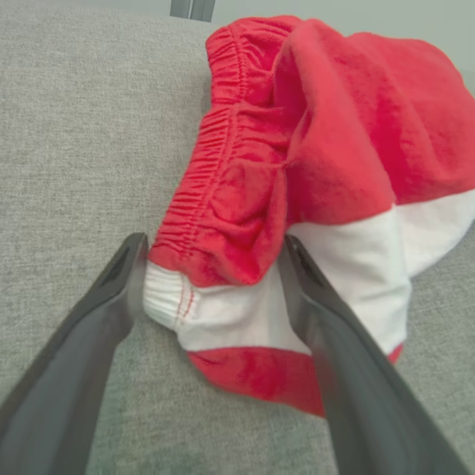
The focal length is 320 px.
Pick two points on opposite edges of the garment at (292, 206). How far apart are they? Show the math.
Physical span ≈ 11.0 cm
Edges: (182, 177), (450, 249)
Apparent span = √((450 − 182)² + (249 − 177)²) = 278 px
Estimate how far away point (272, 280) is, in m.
0.103
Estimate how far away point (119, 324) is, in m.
0.081
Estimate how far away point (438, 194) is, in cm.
12.4
